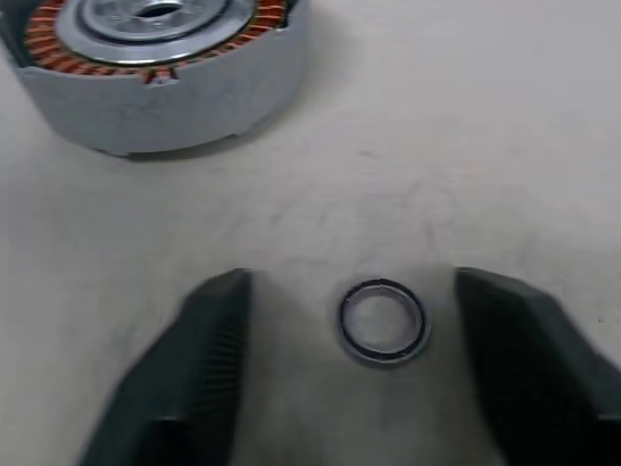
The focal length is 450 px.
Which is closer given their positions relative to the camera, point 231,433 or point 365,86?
point 231,433

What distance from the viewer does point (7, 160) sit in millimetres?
127

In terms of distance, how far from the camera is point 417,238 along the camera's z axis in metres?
0.110

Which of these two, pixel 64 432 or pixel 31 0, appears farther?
pixel 31 0

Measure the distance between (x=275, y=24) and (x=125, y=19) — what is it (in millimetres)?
42

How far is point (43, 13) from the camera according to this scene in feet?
0.431

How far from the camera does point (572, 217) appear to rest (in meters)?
0.114

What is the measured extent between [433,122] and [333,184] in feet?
0.124

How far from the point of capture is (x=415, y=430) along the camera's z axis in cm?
8.7

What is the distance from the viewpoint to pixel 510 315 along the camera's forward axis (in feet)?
0.254

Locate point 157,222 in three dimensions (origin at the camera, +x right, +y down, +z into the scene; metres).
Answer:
(-0.039, -0.003, 0.114)

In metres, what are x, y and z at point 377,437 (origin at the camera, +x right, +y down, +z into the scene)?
(0.013, 0.039, 0.086)

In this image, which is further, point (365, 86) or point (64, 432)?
point (365, 86)

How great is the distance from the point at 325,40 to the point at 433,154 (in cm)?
6.2

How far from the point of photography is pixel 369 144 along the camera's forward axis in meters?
0.127

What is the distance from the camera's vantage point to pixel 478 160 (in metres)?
0.124

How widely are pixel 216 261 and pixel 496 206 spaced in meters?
0.072
